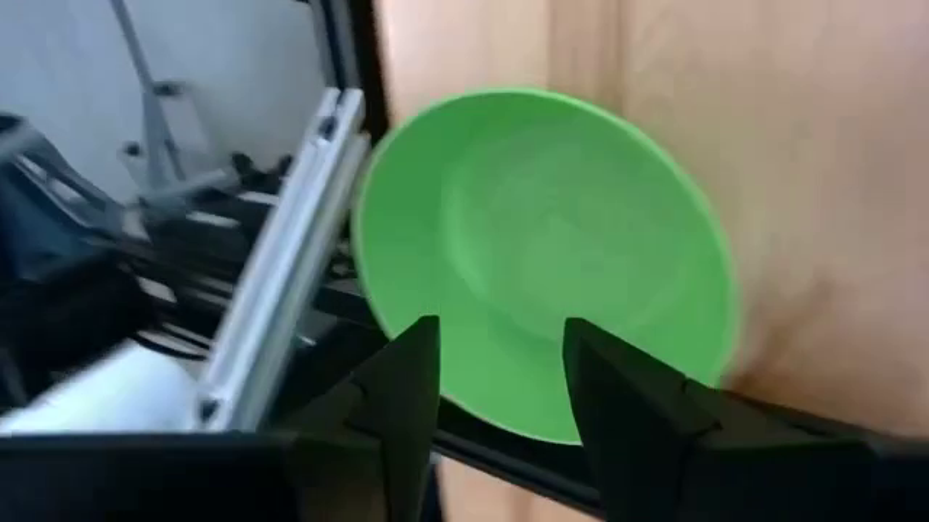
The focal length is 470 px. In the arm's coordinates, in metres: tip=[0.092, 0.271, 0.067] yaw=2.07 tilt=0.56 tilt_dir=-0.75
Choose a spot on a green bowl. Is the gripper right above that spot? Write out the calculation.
Green bowl: at (537, 224)
Going straight down, the gripper lands at: (603, 221)
Gap right in the image ≈ -0.024 m
Gap up in the image ≈ -0.006 m
Image right, in the arm's axes = (cos(yaw), sin(yaw)) = (cos(2.07), sin(2.07)) = (-0.479, 0.878)
Image up, in the arm's axes = (-sin(yaw), cos(yaw)) = (-0.878, -0.479)
Move = gap right × image right + gap up × image up = -0.024 × (-0.479, 0.878) + (-0.006) × (-0.878, -0.479) = (0.017, -0.018) m
Goal = tip + move = (0.092, 0.271) + (0.017, -0.018) = (0.109, 0.253) m
Length of the move = √(0.017² + (-0.018)²) = 0.025 m
Lined up (within 0.02 m)? 0.025 ≥ 0.02, so no
